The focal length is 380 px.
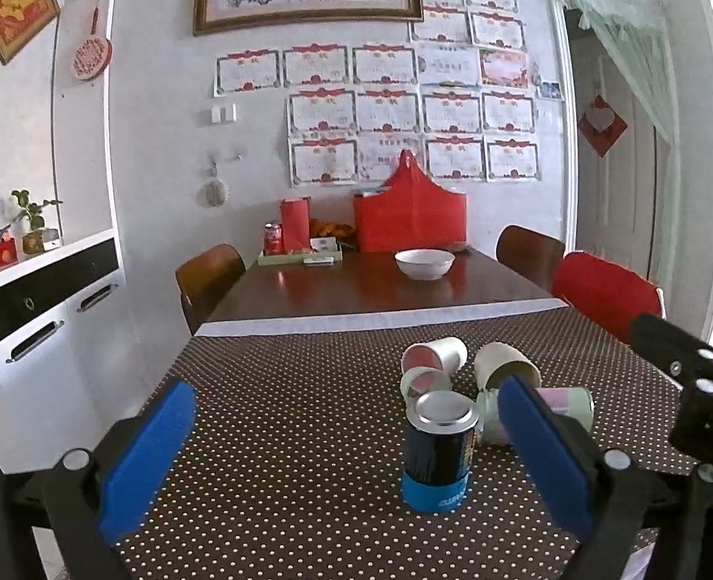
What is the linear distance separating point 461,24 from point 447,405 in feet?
5.42

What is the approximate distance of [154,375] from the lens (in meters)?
1.66

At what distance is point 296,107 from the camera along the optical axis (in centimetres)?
139.4

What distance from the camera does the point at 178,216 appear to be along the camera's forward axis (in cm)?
147.7

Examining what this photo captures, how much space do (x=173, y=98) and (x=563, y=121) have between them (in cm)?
176.2

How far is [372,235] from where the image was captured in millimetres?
1352

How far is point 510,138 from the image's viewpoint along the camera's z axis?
1477 millimetres

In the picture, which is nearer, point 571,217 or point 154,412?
point 154,412

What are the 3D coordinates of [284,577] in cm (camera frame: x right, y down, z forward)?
(-5.8, 24.6, 25.1)

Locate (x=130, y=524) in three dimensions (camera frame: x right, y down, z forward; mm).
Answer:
(-52, 56, 64)

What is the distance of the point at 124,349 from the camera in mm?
1458

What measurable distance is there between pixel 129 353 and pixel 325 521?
155.0 centimetres

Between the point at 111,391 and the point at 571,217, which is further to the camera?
the point at 571,217

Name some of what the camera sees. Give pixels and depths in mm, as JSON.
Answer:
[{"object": "cream cup", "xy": [505, 363], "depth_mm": 439}, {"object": "white cup", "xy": [437, 354], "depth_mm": 502}, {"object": "pink-and-green cup", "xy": [567, 403], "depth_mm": 370}, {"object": "black-and-blue cup", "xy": [440, 456], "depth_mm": 292}]

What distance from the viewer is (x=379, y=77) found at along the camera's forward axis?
4.520ft

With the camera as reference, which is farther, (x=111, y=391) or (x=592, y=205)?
(x=592, y=205)

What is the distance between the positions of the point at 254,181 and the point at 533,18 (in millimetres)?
1525

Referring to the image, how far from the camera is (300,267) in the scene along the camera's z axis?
1200mm
